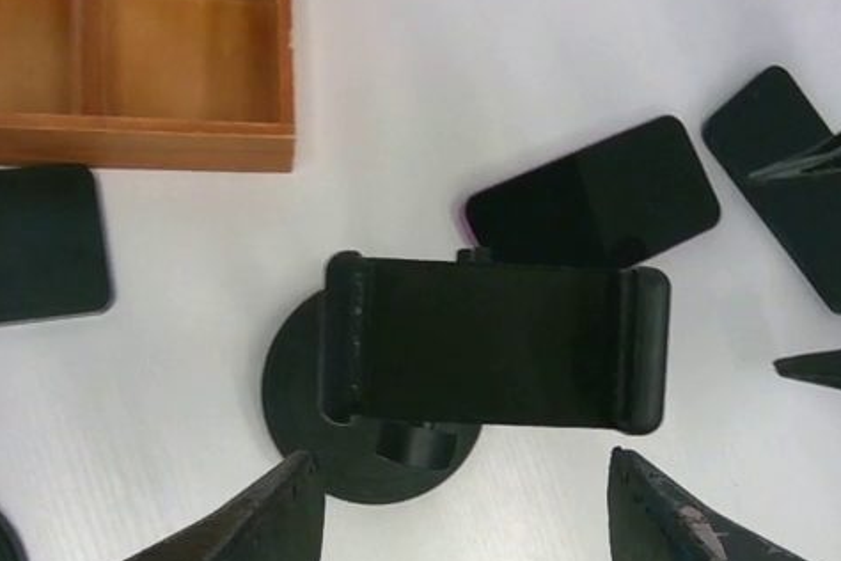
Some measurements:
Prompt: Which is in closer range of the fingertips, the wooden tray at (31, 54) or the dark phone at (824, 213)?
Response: Pretty sure it's the wooden tray.

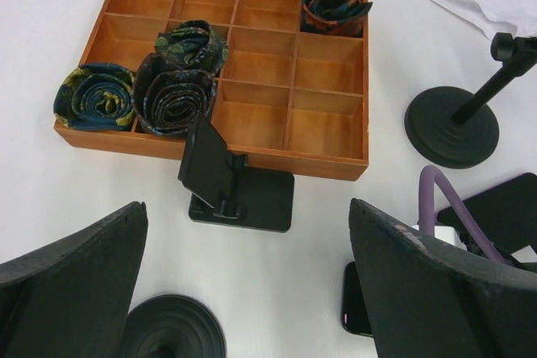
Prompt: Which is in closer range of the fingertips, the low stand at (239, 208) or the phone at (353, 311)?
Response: Pretty sure it's the low stand.

